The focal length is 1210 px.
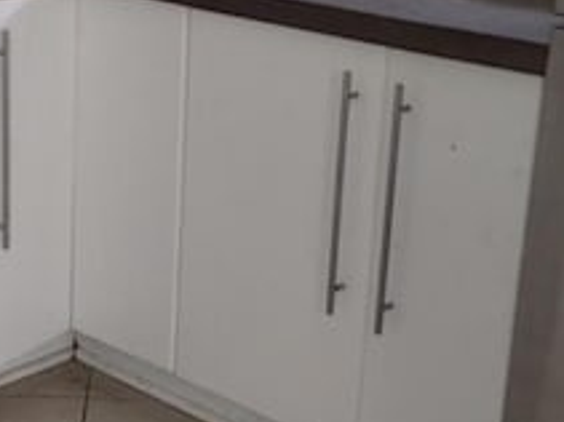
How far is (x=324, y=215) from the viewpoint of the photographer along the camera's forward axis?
6.57 feet

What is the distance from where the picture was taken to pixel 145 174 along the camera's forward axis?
226 cm

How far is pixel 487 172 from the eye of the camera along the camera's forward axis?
1.79 meters

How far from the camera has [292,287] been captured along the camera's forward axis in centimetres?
210

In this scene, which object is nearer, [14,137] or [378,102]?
[378,102]

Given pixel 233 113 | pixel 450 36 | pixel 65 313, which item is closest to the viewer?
pixel 450 36

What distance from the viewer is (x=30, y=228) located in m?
2.32

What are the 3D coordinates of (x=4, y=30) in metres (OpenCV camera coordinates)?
(-0.50, -0.32, 2.15)

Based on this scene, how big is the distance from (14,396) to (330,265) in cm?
78

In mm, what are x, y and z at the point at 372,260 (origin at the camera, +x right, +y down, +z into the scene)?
(144, 78, 1963)

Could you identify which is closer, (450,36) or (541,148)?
(541,148)

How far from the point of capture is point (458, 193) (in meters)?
1.83

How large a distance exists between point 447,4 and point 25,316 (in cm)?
103

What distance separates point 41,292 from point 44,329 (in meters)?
0.09

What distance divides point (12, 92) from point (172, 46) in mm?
315

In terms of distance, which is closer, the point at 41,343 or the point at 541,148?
the point at 541,148

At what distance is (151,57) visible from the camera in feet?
7.14

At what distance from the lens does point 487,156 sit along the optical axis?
70.3 inches

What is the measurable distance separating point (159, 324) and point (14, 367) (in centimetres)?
35

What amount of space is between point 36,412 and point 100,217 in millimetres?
397

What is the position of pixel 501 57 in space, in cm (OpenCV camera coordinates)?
(31, -22, 172)

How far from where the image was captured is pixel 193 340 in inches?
89.7

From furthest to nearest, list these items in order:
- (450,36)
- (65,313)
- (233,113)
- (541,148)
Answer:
(65,313) → (233,113) → (450,36) → (541,148)
